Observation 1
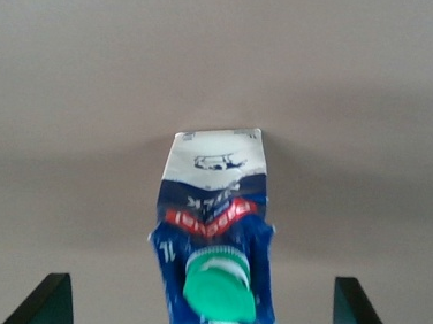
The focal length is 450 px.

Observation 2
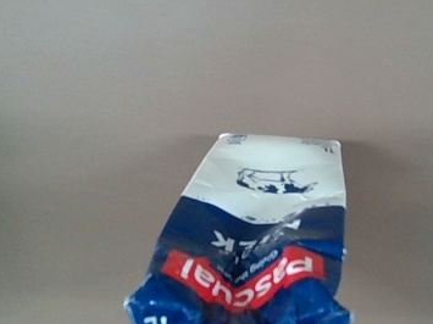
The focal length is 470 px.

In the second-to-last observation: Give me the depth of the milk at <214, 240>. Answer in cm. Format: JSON {"answer_cm": 23.7}
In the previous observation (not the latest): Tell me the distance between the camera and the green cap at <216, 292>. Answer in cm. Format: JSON {"answer_cm": 21.8}
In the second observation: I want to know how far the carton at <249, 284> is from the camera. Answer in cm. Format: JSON {"answer_cm": 12.7}
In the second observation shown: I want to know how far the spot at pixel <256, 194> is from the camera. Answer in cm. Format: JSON {"answer_cm": 18.7}
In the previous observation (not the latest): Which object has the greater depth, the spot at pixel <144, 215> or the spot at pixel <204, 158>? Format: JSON {"answer": "spot at pixel <144, 215>"}
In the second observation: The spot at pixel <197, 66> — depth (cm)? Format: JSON {"answer_cm": 33.3}
